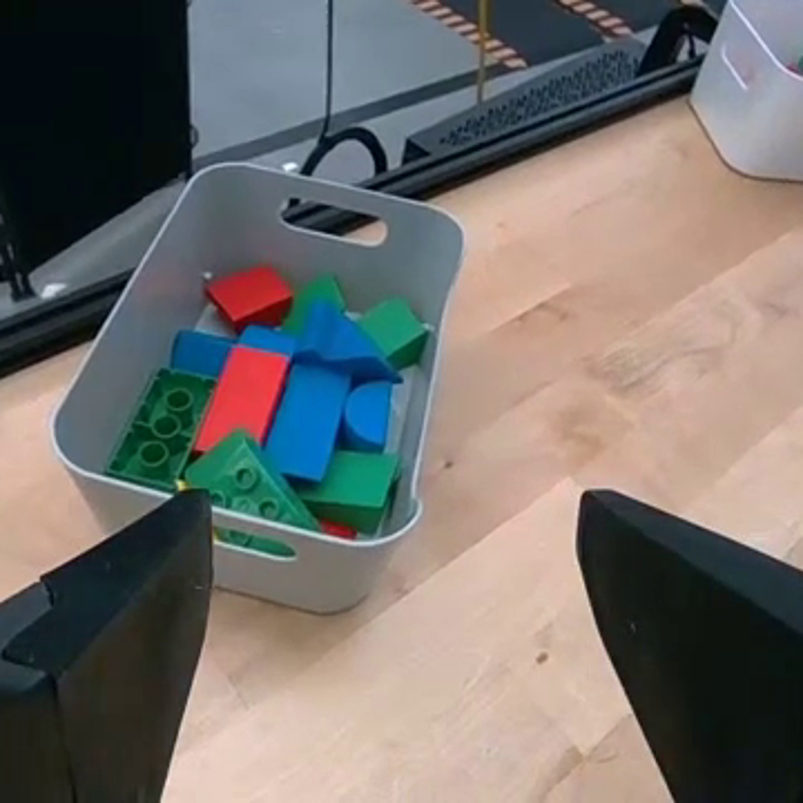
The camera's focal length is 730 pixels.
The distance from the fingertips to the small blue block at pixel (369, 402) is 9.5 inches.
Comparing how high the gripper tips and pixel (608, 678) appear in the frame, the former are higher.
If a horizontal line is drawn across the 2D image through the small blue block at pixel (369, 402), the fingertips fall below it.
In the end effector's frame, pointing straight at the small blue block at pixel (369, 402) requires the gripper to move down.
